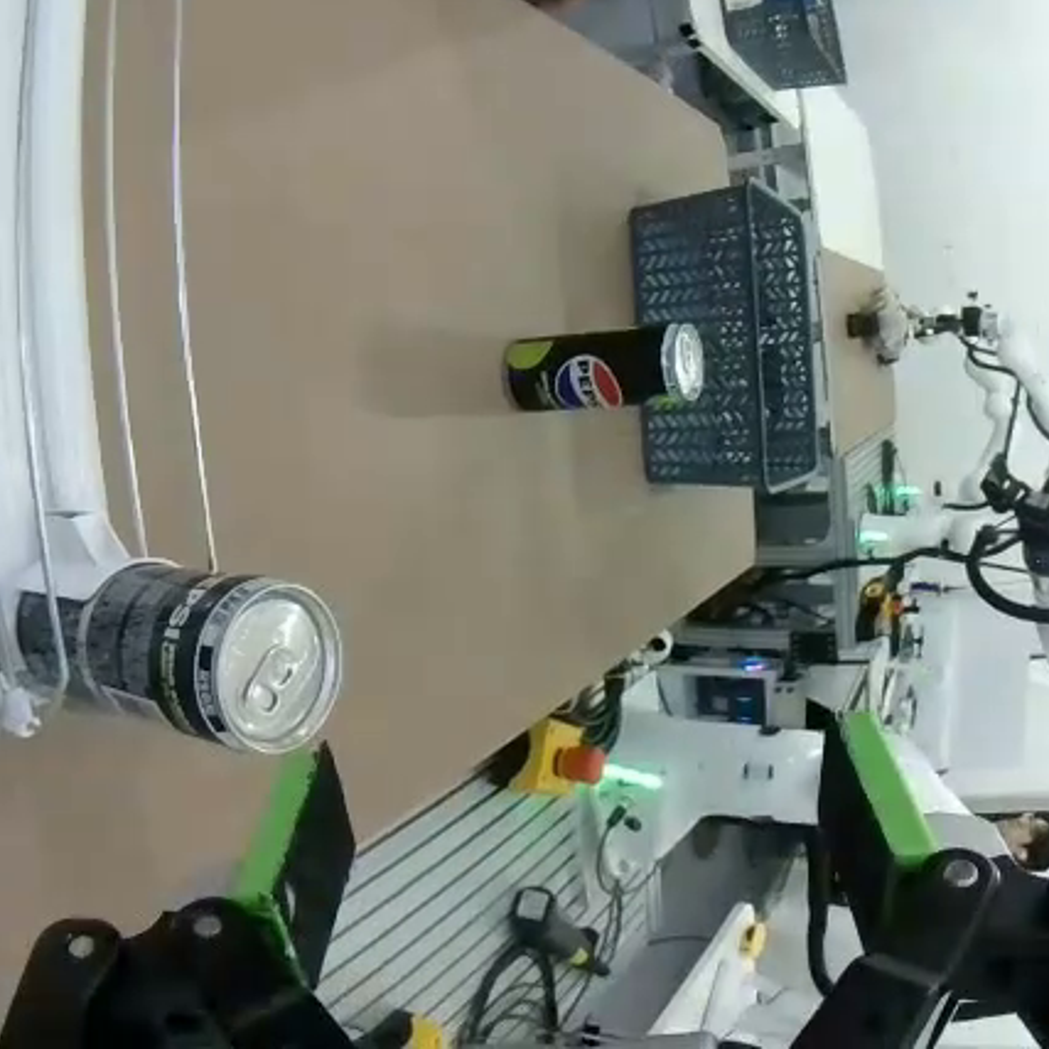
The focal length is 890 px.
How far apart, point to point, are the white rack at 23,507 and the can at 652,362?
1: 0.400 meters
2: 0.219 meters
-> 1
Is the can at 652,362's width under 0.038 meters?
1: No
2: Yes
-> 1
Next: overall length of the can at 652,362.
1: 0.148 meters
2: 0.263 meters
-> 1
